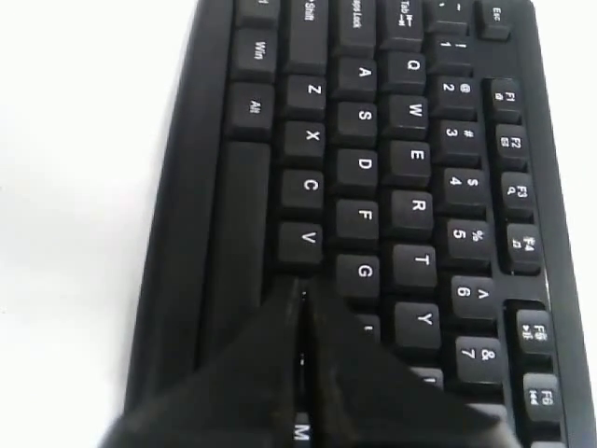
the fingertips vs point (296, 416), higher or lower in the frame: higher
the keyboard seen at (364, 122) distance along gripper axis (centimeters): 6.7
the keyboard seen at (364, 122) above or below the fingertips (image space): above
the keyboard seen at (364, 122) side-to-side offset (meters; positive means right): 0.023
